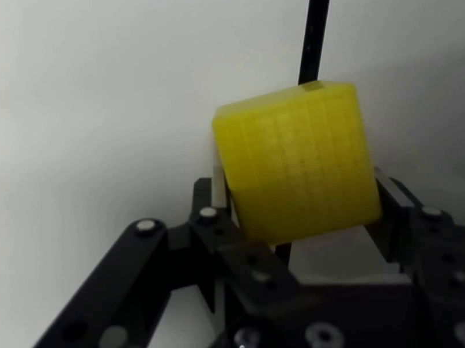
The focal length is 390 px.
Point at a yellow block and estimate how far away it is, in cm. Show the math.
Location: (289, 133)
Opposite edges: (227, 179), (366, 146)
Apparent span = √((366 - 227)² + (179 - 146)²) = 143 px
True span ≈ 5.1 cm
Distance = focal length × true span / apparent span = 390 × 5.1 / 143 = 13.9 cm
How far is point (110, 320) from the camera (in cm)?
8.3
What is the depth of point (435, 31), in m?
0.175
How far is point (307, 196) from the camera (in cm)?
14.2
